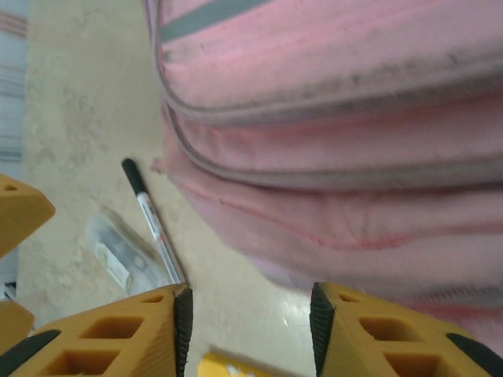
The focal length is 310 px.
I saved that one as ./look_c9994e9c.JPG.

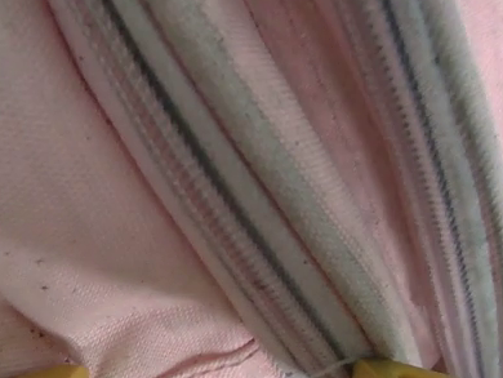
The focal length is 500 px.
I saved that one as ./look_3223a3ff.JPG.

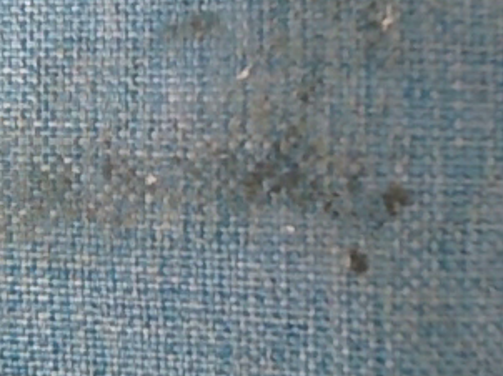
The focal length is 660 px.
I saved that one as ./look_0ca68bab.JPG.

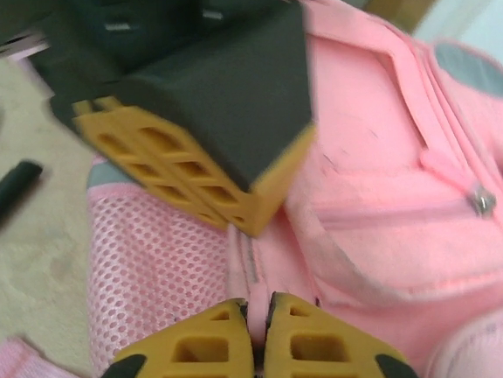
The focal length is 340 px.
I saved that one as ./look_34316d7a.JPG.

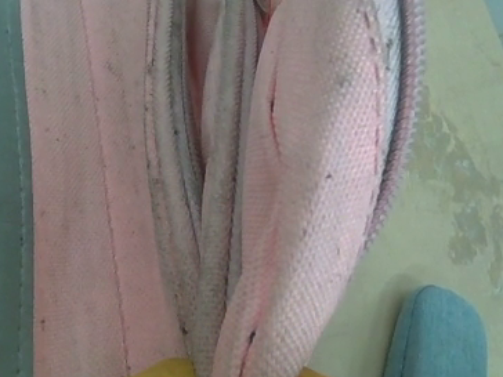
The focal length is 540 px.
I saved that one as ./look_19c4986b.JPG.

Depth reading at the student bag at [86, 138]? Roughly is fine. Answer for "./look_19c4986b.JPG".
about 15 centimetres
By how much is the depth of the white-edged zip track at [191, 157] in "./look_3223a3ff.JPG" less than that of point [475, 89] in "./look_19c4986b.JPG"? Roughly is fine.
43 centimetres
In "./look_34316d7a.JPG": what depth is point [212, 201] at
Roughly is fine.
about 10 centimetres
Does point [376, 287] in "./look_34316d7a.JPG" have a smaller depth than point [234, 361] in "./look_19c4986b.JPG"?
no
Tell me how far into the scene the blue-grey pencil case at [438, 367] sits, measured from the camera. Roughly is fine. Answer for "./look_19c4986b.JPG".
about 32 centimetres
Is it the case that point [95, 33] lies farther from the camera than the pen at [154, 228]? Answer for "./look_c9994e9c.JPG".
yes
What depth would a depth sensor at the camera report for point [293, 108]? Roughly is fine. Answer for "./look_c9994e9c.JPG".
about 12 centimetres
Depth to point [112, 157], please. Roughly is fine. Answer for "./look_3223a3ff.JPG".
about 7 centimetres
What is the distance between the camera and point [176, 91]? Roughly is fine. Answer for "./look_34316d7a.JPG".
about 6 centimetres
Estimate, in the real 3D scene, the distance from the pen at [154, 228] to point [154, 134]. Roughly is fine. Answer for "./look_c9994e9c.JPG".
about 9 centimetres
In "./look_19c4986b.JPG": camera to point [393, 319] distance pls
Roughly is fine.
about 35 centimetres
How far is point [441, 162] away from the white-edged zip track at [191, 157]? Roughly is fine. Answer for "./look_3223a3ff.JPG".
about 4 centimetres
